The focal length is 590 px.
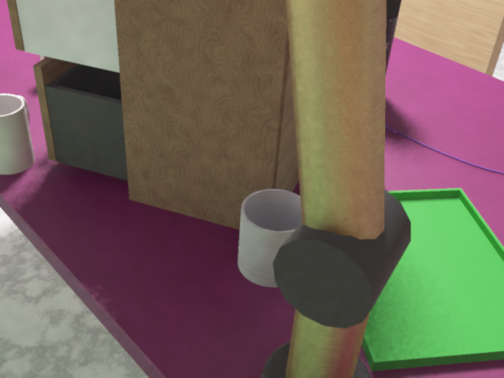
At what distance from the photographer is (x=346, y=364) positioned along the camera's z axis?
19.31 inches

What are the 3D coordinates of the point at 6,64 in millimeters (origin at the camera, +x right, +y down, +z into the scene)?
(-458, -233, 1108)

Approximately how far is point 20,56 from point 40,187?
0.444 meters

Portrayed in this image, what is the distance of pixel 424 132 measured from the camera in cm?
99.5

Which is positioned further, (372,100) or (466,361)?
(466,361)

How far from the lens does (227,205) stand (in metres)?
0.747

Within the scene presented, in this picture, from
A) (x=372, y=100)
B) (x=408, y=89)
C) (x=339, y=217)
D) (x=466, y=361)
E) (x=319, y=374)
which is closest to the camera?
(x=372, y=100)

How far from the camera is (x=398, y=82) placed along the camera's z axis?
1.147 meters

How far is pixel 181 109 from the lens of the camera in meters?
0.689

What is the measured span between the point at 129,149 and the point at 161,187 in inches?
2.52

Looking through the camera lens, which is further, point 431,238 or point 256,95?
point 431,238

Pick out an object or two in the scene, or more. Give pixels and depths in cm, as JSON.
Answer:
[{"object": "tray", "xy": [440, 288], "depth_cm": 69.4}]

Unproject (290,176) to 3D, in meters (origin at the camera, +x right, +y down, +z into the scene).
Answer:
(0.052, -0.016, 0.796)

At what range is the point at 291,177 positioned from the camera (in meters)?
0.803

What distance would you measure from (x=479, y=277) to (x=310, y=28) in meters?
0.486

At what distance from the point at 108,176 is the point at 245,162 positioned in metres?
0.240

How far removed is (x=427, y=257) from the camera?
2.417 feet

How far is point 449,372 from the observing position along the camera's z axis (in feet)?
1.975
